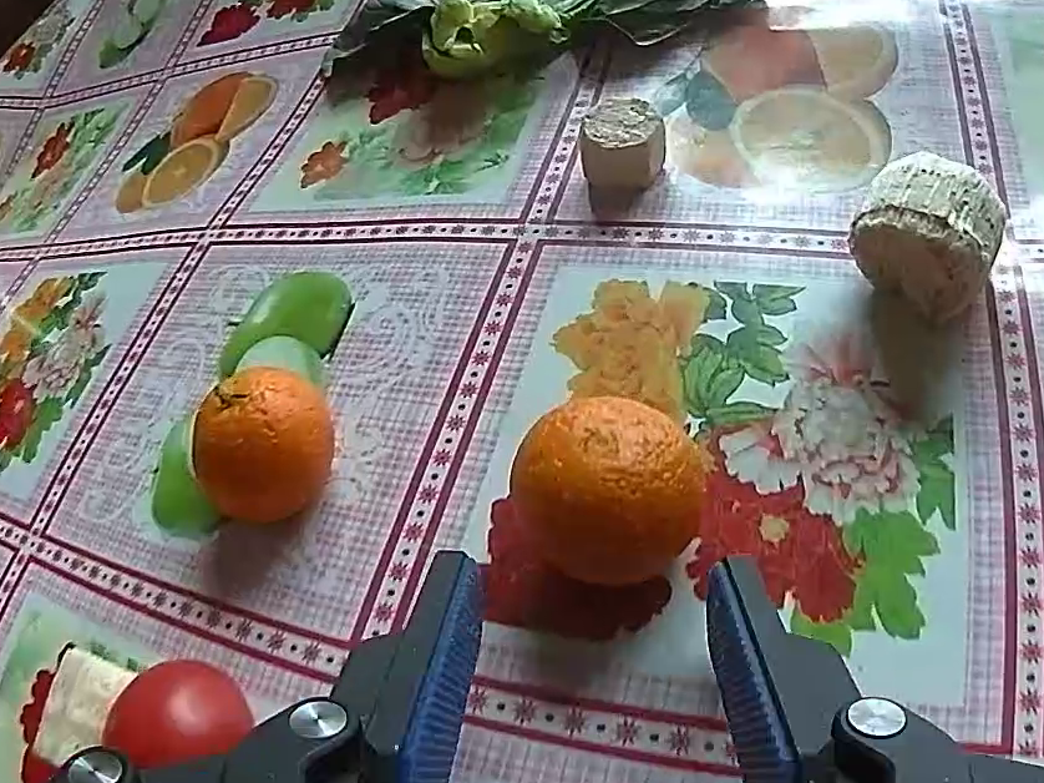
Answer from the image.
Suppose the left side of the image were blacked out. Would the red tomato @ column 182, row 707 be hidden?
yes
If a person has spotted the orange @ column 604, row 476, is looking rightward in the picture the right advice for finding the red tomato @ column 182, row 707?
no
